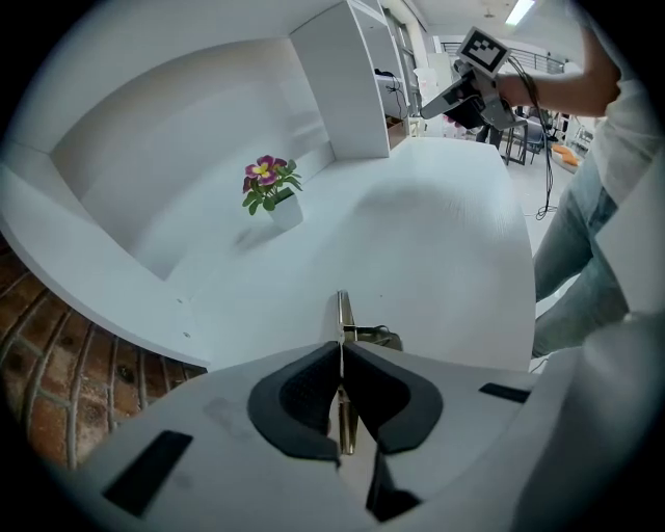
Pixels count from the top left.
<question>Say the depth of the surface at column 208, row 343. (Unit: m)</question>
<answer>Approximately 0.21 m.</answer>
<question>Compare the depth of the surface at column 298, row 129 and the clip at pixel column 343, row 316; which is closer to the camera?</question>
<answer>The clip at pixel column 343, row 316 is the nearer one.</answer>
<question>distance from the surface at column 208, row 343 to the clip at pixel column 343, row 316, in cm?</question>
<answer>roughly 24 cm</answer>
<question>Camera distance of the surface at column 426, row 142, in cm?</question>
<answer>Roughly 45 cm.</answer>
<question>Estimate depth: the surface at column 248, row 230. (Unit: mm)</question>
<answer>It's about 394 mm away.</answer>
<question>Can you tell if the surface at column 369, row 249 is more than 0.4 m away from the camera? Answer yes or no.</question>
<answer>No</answer>
